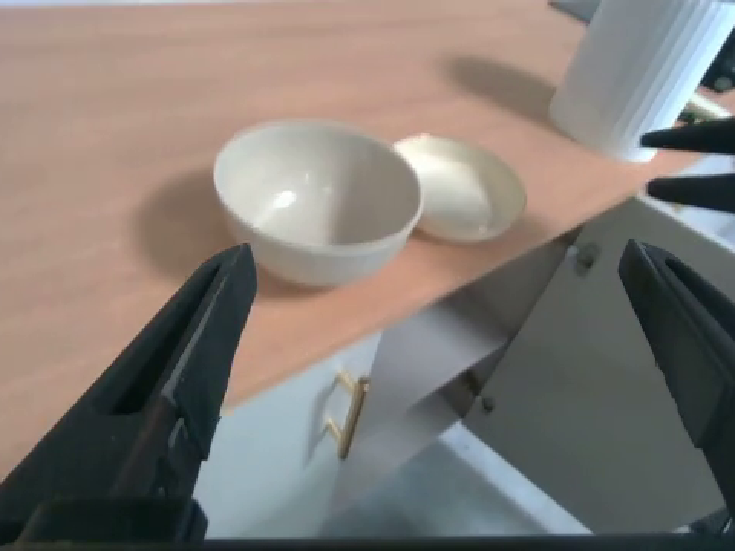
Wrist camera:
quick check: the tall white ribbed container @ <643, 69> or the surface at <22, 429> closer to cam?
(1) the tall white ribbed container @ <643, 69> (2) the surface at <22, 429>
Answer:
2
Give an estimate of the distance between the bowl @ <317, 199> and the tall white ribbed container @ <643, 69>.
(1) 88 centimetres (2) 19 centimetres (3) 40 centimetres (4) 190 centimetres
Answer:
3
Please compute the straight-line distance between the surface at <712, 267> and the surface at <22, 429>.
(1) 39 centimetres (2) 65 centimetres (3) 24 centimetres (4) 107 centimetres
Answer:
2
The surface at <493, 511> to the surface at <616, 291>, how far?
(1) 107 centimetres (2) 63 centimetres
Answer:
2
What's the depth of the bowl @ <317, 199> in this frame?
(1) 24 centimetres (2) 73 centimetres (3) 14 centimetres (4) 42 centimetres
Answer:
4
